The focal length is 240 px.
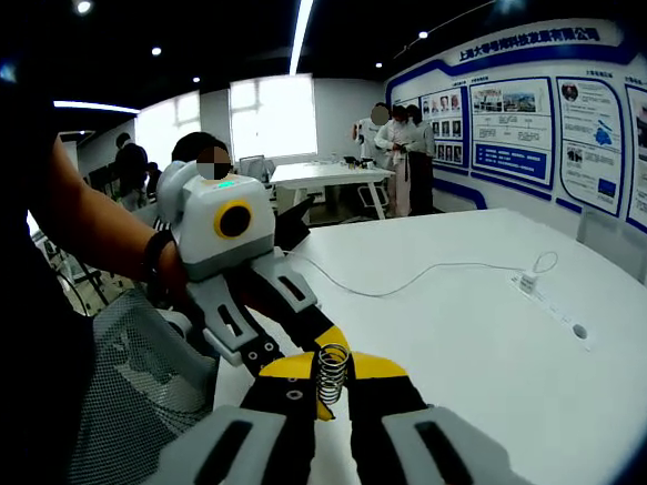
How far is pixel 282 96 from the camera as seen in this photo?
3.953 metres

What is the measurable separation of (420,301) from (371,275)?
125 millimetres

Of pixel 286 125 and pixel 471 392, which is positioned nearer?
pixel 471 392

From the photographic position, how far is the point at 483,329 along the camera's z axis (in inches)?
11.53

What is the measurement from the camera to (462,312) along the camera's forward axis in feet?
1.115

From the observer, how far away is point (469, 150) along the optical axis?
7.607ft

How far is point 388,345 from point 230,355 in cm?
24.8

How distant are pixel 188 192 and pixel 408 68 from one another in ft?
15.025

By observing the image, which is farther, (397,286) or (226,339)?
(397,286)

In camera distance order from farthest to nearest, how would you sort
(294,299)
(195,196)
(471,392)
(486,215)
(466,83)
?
1. (466,83)
2. (486,215)
3. (471,392)
4. (294,299)
5. (195,196)

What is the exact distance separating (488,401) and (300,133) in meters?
4.780

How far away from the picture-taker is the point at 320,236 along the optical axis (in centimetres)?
70.8

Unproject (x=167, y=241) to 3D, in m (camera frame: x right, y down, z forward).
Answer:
(-0.165, -0.001, 0.208)

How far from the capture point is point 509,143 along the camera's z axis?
5.481ft

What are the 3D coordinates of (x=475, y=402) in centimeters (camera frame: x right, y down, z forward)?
(17.9, 19.2, 18.6)

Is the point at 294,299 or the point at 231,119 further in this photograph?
the point at 231,119

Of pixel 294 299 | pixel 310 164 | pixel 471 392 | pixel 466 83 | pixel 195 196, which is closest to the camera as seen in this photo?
pixel 195 196

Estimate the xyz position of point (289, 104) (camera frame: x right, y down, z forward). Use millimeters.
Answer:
(-708, -2727, 4046)

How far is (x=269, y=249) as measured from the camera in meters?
0.188

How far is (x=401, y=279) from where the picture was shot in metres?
0.459

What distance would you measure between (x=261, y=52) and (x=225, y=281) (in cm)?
457.9

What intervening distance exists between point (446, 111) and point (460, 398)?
3451mm

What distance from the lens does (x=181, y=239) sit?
0.131 m
